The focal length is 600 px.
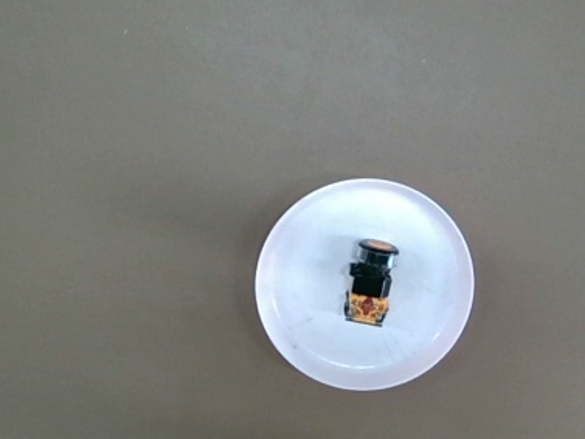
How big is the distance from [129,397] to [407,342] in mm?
256

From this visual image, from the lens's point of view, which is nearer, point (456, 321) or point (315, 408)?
point (456, 321)

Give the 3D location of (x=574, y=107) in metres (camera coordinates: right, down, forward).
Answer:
(0.235, -0.093, 0.488)

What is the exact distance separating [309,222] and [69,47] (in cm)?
23.9

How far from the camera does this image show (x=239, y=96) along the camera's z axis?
504mm

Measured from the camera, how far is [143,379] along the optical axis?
21.43 inches

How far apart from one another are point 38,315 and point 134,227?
0.120m

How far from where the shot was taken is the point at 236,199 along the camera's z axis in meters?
0.516

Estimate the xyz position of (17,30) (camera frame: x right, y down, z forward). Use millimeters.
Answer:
(-217, -150, 506)

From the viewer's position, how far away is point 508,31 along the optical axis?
483 millimetres

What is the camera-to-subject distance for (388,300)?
1.693 ft

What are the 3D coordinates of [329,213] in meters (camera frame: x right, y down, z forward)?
(0.032, -0.005, 0.507)

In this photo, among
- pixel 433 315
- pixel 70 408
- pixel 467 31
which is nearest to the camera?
pixel 467 31

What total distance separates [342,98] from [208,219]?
0.495 feet

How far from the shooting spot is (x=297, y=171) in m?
0.510

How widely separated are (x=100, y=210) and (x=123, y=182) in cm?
3.2

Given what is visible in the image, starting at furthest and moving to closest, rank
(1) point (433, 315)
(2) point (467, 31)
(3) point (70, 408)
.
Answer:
1. (3) point (70, 408)
2. (1) point (433, 315)
3. (2) point (467, 31)

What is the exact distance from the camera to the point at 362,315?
49.5 cm

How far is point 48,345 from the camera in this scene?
54.4cm

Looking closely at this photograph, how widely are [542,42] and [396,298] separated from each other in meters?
0.244

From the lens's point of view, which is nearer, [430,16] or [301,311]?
[430,16]

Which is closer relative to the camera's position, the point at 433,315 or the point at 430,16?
the point at 430,16

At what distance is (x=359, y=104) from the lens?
49.8cm
